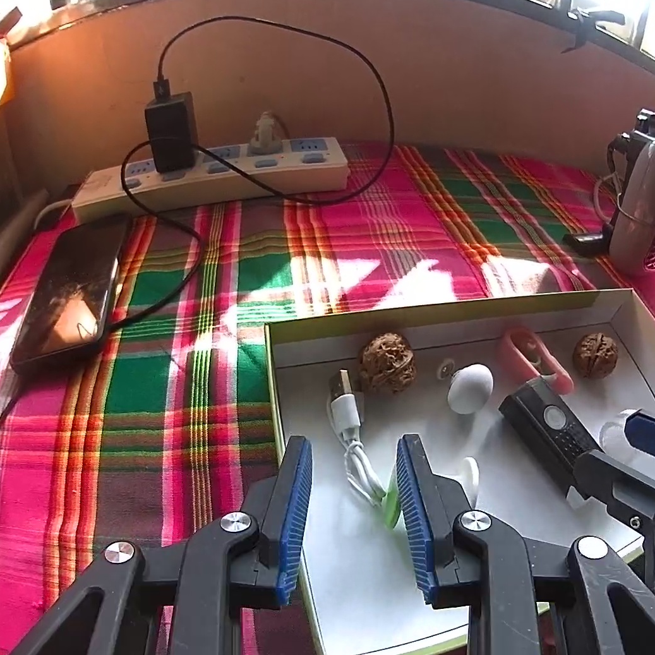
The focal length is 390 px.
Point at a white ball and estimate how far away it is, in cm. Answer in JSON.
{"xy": [470, 390], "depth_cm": 17.6}
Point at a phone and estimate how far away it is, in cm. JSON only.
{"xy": [69, 307], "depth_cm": 20.4}
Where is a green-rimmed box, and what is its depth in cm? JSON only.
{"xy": [371, 621], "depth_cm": 12.7}
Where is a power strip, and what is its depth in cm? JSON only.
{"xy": [308, 165], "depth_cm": 30.6}
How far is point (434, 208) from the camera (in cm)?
32.1
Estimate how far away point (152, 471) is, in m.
0.16
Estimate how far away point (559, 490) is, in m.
0.17
